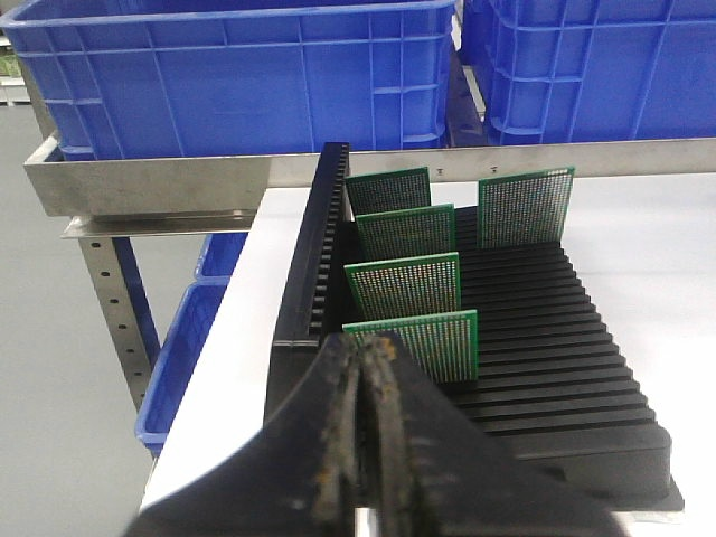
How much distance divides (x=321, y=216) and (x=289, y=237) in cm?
17.7

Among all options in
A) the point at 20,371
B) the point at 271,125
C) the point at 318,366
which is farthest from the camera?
the point at 20,371

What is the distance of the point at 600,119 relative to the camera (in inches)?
21.98

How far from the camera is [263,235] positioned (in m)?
0.508

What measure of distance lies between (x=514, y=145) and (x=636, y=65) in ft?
0.426

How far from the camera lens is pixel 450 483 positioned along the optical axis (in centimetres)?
6.4

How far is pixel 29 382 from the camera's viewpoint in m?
1.396

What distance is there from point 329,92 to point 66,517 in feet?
3.336

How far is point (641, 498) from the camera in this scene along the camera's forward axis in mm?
261

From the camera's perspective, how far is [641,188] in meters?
0.550

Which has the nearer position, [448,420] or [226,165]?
[448,420]

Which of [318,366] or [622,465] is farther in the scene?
[622,465]

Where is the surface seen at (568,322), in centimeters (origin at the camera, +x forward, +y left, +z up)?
(32.7, -12.4, -4.7)

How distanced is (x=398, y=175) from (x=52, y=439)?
1.215 meters

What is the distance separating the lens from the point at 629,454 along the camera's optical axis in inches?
9.81

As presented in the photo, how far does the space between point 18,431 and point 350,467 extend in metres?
1.462

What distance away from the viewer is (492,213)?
0.379 m

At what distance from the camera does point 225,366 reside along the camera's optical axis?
35.9cm

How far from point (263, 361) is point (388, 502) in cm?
28.6

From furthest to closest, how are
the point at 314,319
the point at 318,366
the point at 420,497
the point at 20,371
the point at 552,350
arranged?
the point at 20,371
the point at 552,350
the point at 314,319
the point at 318,366
the point at 420,497

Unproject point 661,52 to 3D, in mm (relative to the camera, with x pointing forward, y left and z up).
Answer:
(514, -281, 178)

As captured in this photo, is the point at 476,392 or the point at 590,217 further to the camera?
the point at 590,217

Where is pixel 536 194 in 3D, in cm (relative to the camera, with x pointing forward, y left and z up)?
(36.9, -11.9, 3.3)
